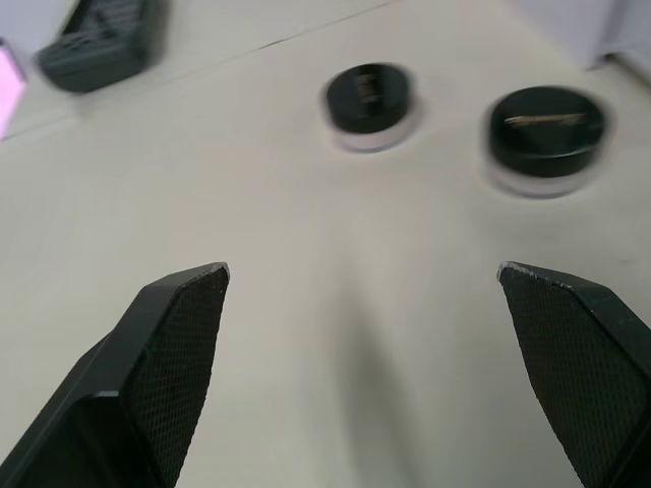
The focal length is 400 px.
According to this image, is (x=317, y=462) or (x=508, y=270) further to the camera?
(x=317, y=462)

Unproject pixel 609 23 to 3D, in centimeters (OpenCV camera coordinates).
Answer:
(14.8, -11.5, 20.7)

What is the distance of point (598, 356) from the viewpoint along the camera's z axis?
0.210 ft

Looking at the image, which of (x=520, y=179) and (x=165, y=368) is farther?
(x=520, y=179)

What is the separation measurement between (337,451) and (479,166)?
151 mm

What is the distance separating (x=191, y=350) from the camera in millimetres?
74

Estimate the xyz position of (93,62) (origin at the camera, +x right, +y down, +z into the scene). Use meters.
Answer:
(-0.201, -0.155, 0.341)

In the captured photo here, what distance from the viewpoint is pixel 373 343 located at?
0.16m

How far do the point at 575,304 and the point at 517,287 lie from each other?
0.02 metres

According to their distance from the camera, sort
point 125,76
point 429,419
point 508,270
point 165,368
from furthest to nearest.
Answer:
point 125,76
point 429,419
point 508,270
point 165,368

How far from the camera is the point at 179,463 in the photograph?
2.69 inches

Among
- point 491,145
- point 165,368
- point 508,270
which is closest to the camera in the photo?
point 165,368

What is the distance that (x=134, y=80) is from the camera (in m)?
0.37

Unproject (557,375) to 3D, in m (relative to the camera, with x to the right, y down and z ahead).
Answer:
(0.044, 0.025, 0.076)

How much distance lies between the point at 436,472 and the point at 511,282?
0.07 m

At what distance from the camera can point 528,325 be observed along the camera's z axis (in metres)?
0.09

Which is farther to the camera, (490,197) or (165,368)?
(490,197)

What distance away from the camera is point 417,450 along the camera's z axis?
5.28 inches

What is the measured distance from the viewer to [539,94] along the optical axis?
0.19 m

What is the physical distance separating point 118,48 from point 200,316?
35.0 cm

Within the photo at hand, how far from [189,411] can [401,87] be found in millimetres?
202

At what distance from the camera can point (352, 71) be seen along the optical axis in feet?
0.79

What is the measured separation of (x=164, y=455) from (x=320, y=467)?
0.304 ft
